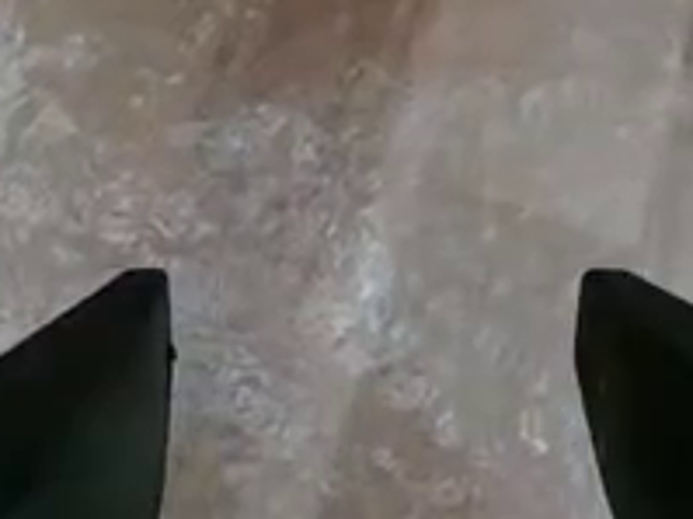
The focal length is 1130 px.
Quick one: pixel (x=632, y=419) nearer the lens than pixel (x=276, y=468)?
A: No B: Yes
B
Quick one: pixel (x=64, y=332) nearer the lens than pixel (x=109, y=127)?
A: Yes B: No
A
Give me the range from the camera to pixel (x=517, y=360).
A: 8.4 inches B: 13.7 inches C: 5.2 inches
A
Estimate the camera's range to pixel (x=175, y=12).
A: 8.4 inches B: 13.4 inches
A
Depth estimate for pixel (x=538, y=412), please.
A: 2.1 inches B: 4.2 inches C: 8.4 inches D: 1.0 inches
C
